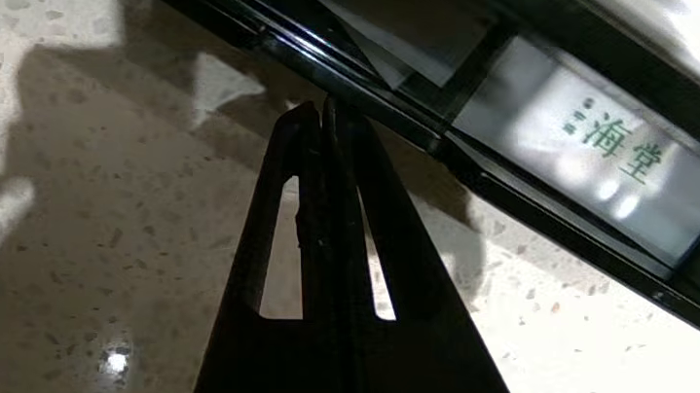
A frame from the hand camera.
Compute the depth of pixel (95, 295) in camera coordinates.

about 17.0 cm

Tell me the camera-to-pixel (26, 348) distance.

about 17.2 cm

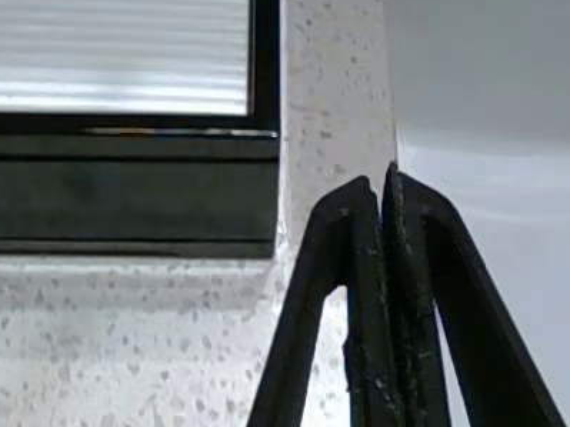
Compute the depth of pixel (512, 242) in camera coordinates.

about 45.7 cm

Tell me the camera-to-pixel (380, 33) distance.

about 35.9 cm

